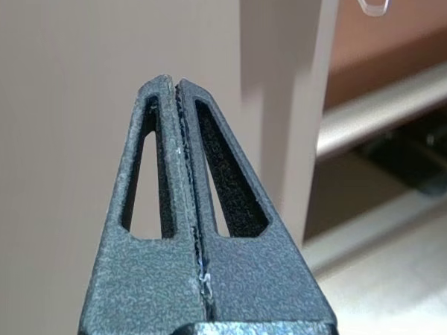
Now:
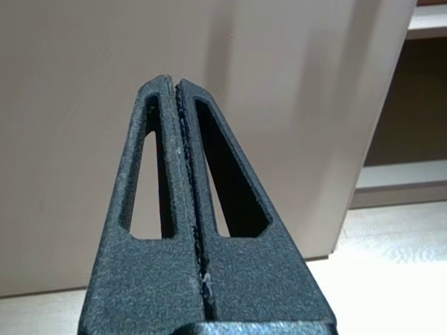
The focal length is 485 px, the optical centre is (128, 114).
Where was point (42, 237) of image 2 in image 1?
out of view
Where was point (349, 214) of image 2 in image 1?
hidden
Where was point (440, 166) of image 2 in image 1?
[348, 228]
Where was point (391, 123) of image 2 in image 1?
hidden
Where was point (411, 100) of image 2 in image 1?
hidden
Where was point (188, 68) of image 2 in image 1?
hidden
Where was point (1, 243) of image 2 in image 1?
out of view
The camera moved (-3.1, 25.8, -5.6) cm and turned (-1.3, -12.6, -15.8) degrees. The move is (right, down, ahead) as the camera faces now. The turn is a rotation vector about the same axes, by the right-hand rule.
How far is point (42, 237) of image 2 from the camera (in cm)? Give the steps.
In image 1: out of view, so can't triangulate
Estimated depth ≈ 75.2 cm
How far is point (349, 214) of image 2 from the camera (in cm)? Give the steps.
In image 1: hidden, so can't triangulate
Estimated depth ≈ 94.1 cm
